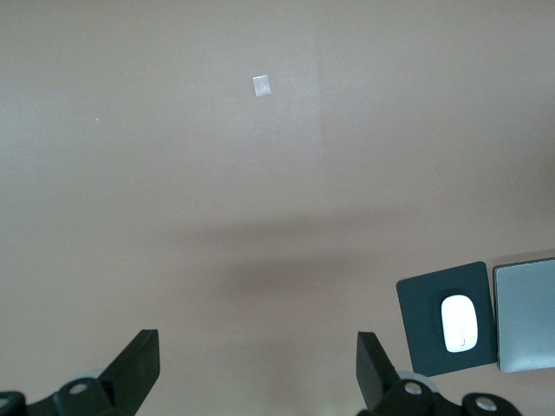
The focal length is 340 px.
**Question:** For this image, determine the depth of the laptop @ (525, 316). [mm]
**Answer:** 602 mm

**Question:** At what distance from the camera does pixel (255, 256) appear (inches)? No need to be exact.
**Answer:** 23 in

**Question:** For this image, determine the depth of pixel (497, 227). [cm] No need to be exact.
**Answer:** 58 cm

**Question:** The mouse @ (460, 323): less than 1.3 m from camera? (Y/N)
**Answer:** Y

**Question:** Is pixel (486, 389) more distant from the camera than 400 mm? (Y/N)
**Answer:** Y

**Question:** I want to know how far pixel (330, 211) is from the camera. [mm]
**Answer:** 579 mm

